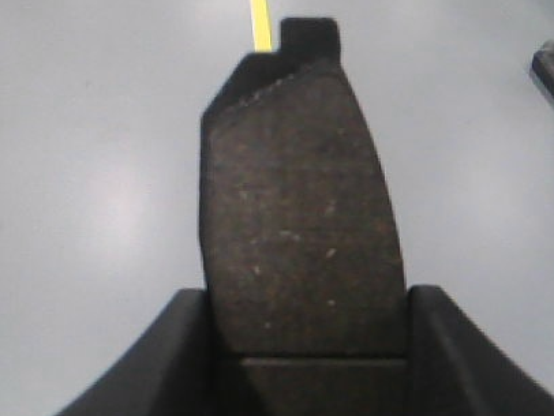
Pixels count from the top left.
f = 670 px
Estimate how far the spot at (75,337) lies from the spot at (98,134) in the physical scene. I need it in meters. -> 0.644 meters
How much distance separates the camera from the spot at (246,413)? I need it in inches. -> 5.0 inches
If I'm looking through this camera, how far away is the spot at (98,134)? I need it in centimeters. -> 178.3 centimeters
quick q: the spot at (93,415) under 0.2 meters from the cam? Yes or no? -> yes
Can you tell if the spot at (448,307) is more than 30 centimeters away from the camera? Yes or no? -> no
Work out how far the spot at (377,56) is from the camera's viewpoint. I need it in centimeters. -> 209.7 centimeters
